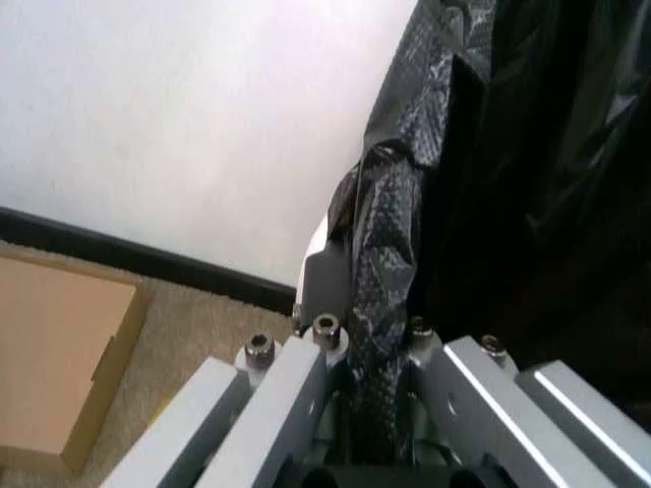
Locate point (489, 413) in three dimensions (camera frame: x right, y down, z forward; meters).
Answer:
(0.035, 0.026, 0.069)

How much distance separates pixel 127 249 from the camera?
0.537 metres

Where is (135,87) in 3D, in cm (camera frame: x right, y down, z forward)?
(-22.9, -14.7, 40.5)

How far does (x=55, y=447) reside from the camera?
361 millimetres

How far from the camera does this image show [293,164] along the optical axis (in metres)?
0.448

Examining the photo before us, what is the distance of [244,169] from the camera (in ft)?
1.496

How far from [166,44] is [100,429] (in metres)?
0.370

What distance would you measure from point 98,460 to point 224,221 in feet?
0.913

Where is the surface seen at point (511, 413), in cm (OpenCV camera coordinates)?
(3.8, 2.5, 6.6)

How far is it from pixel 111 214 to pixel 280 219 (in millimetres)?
262

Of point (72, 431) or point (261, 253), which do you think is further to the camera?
point (261, 253)

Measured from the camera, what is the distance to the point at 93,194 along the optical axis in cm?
49.0

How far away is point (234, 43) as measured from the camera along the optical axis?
37.5cm

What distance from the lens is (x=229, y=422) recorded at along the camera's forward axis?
0.251 ft

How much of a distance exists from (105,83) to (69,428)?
1.007 feet

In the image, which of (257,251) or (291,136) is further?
(257,251)

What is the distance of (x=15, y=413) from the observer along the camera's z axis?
0.367 m

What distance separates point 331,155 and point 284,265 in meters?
0.173

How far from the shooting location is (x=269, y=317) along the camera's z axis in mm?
579

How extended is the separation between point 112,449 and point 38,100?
34.6 centimetres

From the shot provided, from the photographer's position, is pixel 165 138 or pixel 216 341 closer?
pixel 165 138
